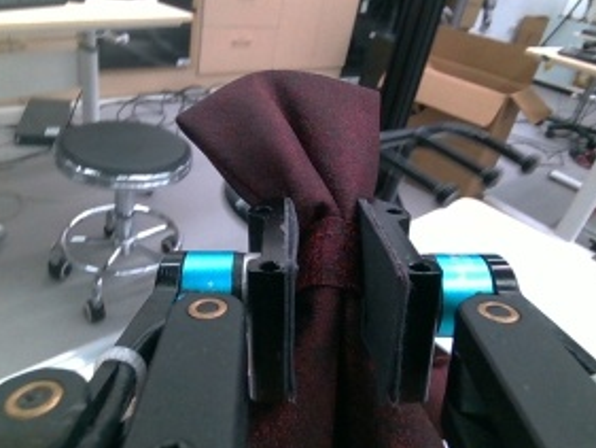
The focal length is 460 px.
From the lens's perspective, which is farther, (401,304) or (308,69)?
(308,69)

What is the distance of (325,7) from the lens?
3.085m

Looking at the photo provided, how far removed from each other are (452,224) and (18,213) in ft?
4.621

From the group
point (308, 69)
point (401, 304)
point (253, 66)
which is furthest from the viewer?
point (308, 69)

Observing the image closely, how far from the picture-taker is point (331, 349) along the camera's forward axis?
0.309ft

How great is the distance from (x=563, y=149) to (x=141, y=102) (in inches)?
105.07

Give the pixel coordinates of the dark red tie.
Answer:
[308, 175]

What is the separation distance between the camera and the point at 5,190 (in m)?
1.550

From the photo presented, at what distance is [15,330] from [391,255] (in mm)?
1253

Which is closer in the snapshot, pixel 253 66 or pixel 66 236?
pixel 66 236

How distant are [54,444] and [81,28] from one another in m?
1.317

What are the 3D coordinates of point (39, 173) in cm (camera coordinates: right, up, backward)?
(-97.4, 19.1, -168.5)

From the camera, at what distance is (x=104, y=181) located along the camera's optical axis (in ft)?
3.183

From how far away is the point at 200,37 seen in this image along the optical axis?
2591mm

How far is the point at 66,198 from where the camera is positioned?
1584mm

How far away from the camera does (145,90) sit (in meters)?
2.538

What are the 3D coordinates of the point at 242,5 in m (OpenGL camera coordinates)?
(-0.325, 1.281, -2.660)

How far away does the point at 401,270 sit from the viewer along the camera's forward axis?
7.8 centimetres
